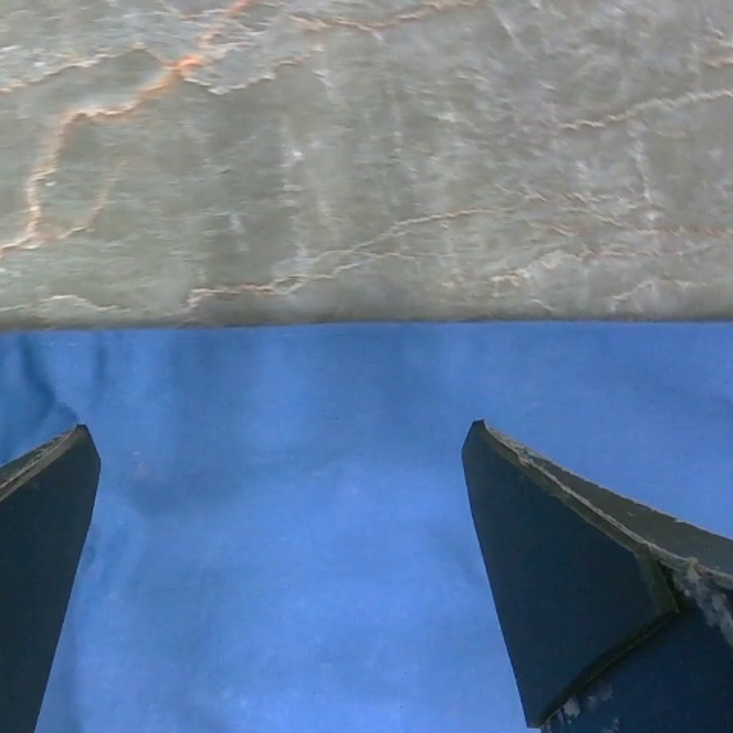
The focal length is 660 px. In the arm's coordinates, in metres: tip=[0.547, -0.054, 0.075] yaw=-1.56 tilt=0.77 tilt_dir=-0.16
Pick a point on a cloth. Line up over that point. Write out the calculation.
Cloth: at (281, 610)
Where the gripper would land: (251, 400)
Error right in the image ~ 0.009 m
Error up in the image ~ -0.070 m
Image right, in the arm's axes = (cos(yaw), sin(yaw)) = (cos(-1.56), sin(-1.56)) = (0.011, -1.000)
Image up, in the arm's axes = (-sin(yaw), cos(yaw)) = (1.000, 0.011)
Move = error right * image right + error up * image up = 0.009 * (0.011, -1.000) + (-0.070) * (1.000, 0.011) = (-0.070, -0.010) m
New position = tip + move = (0.547, -0.054) + (-0.070, -0.010) = (0.477, -0.064) m
Length of the move = sqrt((-0.070)**2 + (-0.010)**2) = 0.071 m
Lined up to begin with (within 0.02 m)? 0.071 >= 0.02, so no
